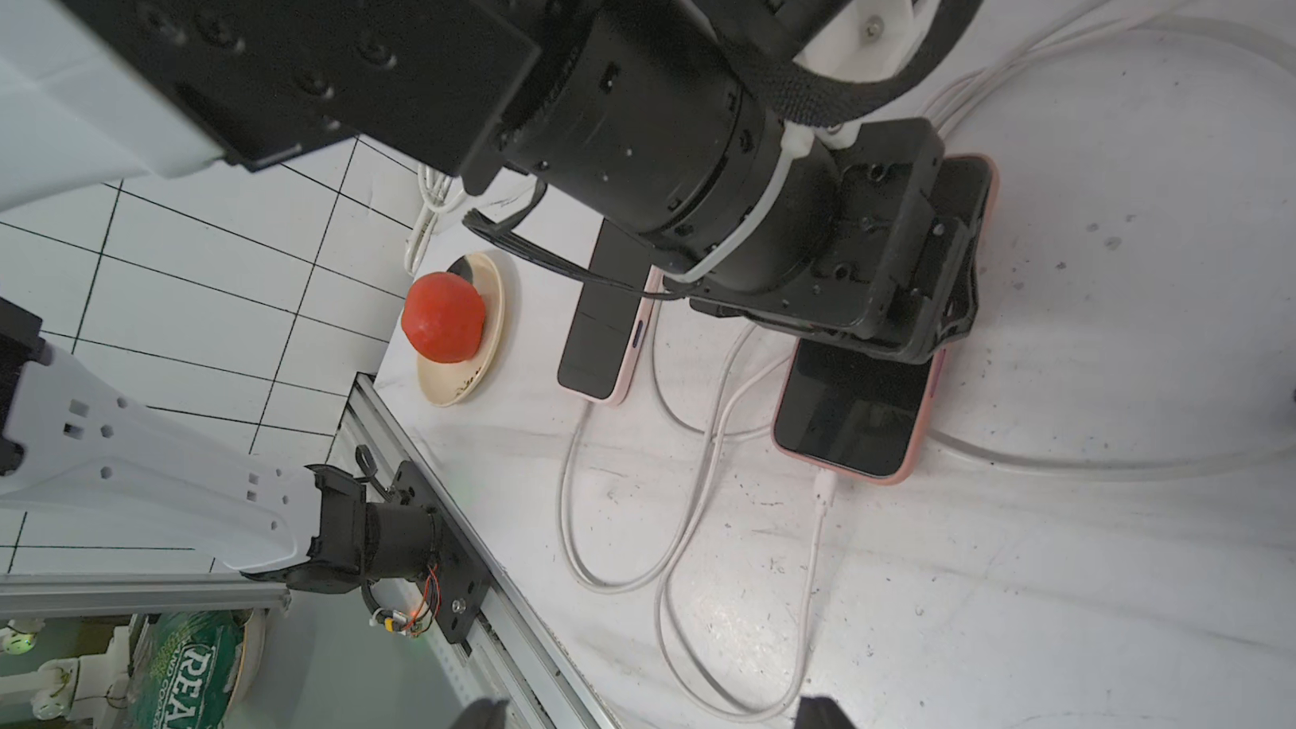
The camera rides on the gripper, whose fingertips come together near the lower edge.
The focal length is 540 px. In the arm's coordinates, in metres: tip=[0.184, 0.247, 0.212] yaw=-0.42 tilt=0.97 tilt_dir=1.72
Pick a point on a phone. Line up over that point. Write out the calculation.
Phone: pixel (611, 318)
Where the gripper would land: (923, 650)
Error right in the picture ~ -0.190 m
Error up in the picture ~ 0.210 m
Picture right, in the arm's axes = (cos(yaw), sin(yaw)) = (cos(-0.42), sin(-0.42)) = (0.913, -0.408)
Picture up, in the arm's axes = (-sin(yaw), cos(yaw)) = (0.408, 0.913)
Move = error right * picture right + error up * picture up = -0.190 * (0.913, -0.408) + 0.210 * (0.408, 0.913) = (-0.088, 0.269) m
Target = tip + move = (0.184, 0.247) + (-0.088, 0.269) = (0.096, 0.516) m
Length of the move = sqrt((-0.088)**2 + 0.269**2) = 0.283 m
Lined up before moving (within 0.02 m)? 0.283 >= 0.02, so no
